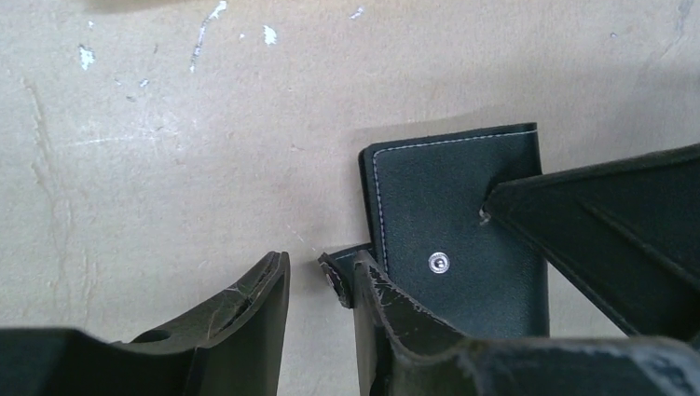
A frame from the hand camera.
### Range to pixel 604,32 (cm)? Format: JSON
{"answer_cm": 17.9}

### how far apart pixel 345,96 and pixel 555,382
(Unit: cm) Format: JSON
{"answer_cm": 14.9}

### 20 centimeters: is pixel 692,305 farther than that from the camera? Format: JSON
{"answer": false}

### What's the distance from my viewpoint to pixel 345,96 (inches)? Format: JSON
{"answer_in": 6.6}

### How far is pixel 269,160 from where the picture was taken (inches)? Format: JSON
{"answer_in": 6.6}

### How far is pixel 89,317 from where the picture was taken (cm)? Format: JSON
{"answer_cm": 16.7}

